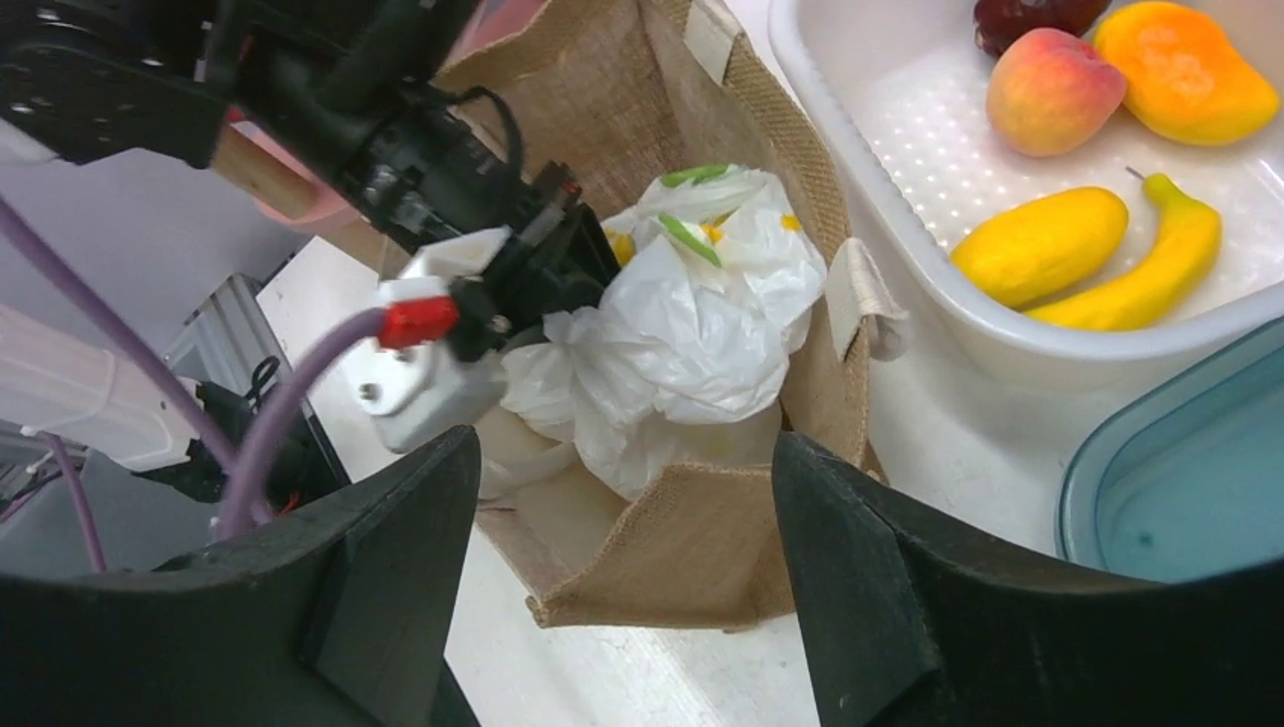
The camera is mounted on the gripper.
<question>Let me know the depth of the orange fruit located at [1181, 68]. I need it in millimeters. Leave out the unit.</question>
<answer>413</answer>
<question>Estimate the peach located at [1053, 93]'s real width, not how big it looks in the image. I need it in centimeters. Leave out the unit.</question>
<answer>8</answer>
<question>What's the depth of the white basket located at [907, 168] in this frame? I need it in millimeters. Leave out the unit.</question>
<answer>511</answer>
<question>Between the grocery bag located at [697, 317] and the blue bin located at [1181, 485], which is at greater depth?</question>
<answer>blue bin</answer>
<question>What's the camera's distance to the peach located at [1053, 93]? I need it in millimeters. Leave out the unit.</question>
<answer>420</answer>
